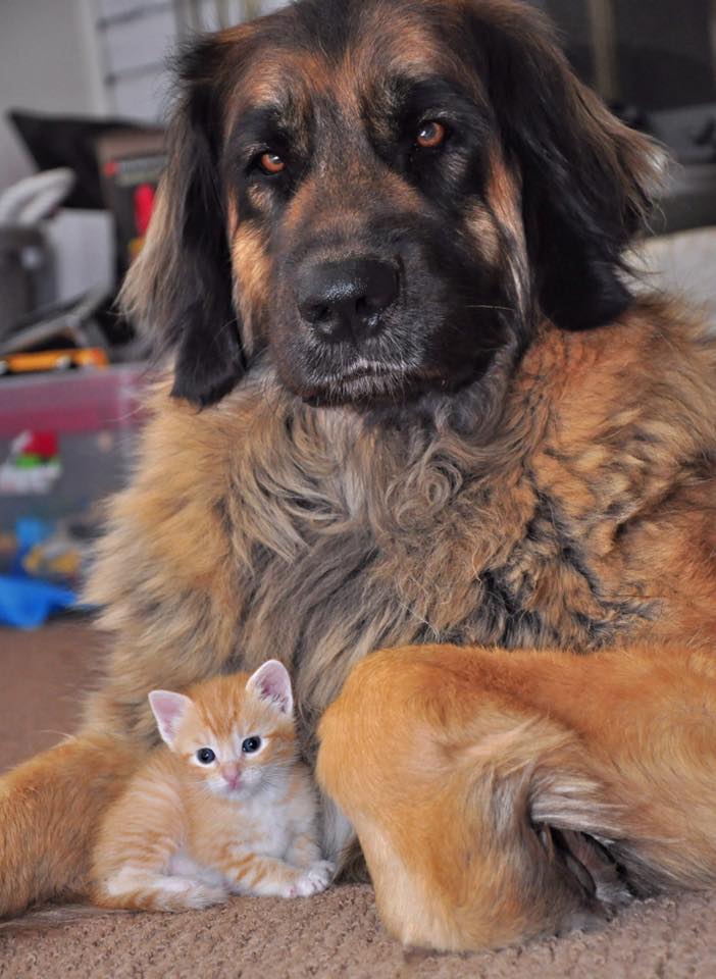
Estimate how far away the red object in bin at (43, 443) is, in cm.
349.6
